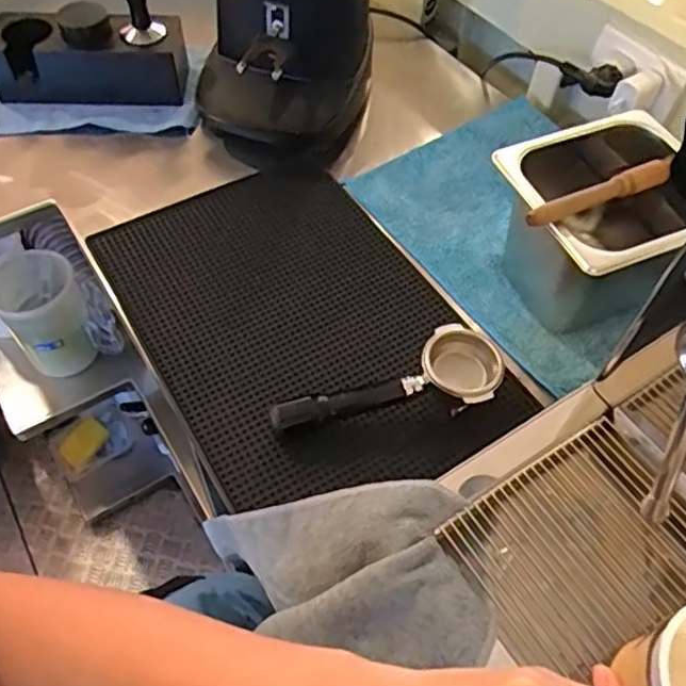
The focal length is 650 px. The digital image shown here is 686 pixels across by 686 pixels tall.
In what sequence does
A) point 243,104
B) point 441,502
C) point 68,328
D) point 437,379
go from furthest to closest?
1. point 68,328
2. point 243,104
3. point 437,379
4. point 441,502

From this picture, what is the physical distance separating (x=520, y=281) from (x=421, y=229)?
133 millimetres

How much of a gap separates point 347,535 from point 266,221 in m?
0.45

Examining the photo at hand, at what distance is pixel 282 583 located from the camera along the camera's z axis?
501mm

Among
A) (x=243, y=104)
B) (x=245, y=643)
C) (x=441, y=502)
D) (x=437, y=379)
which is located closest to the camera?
(x=245, y=643)

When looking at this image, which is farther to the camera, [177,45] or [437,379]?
[177,45]

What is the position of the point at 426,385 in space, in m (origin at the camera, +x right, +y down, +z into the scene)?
(0.074, 0.037, 0.581)

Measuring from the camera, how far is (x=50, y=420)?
1.05 m

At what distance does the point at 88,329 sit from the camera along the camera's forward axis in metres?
1.01

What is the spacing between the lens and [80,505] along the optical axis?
1406 mm

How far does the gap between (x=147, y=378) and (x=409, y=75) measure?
641 mm

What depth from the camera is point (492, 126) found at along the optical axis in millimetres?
842

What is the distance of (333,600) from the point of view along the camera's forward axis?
17.65 inches

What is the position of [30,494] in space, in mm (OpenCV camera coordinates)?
(-668, 324, 1374)

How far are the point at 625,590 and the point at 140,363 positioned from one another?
83.4cm

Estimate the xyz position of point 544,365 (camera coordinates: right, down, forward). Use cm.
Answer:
(19.7, 2.2, 64.6)

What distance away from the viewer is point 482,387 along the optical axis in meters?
0.57

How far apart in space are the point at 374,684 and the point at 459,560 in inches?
7.09

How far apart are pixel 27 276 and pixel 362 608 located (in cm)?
79.2

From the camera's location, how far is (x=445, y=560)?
16.28 inches

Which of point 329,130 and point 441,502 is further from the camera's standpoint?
point 329,130

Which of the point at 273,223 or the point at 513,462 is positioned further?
the point at 273,223

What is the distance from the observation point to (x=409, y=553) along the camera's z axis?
16.33 inches
